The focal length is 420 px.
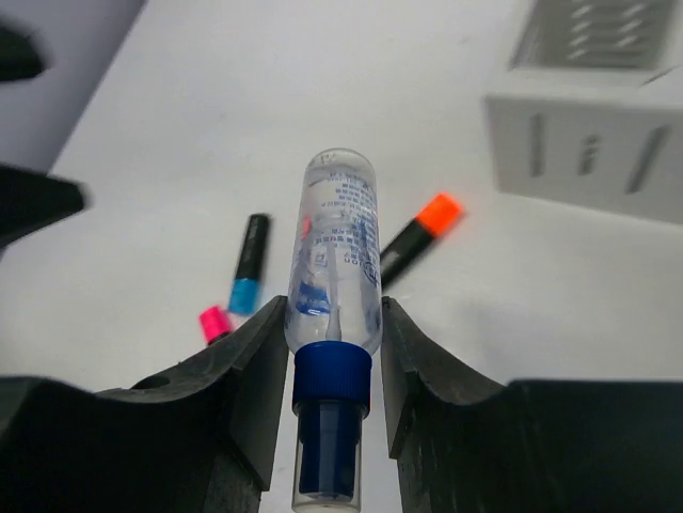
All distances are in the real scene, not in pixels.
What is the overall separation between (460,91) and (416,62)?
0.07m

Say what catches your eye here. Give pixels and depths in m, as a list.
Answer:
- white-blue pen (336,246): 0.139 m

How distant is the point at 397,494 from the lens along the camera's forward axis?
8.8 cm

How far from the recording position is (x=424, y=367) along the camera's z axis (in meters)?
0.09

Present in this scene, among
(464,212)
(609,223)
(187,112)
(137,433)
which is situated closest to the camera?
(137,433)

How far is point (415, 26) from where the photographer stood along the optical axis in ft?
1.49

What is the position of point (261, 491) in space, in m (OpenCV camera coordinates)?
(-0.022, 0.058, 0.101)

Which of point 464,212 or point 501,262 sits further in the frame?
point 464,212

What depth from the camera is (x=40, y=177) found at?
0.613 ft

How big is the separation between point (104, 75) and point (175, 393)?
836 mm

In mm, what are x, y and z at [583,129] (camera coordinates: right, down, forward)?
(135, -72, 241)

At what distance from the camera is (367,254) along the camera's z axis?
14.3 cm

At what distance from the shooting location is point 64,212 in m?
0.19

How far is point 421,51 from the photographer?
44.0cm

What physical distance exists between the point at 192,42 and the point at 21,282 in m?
0.41

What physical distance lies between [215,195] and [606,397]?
19.24 inches

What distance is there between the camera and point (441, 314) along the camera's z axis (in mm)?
340

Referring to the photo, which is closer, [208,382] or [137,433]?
[137,433]
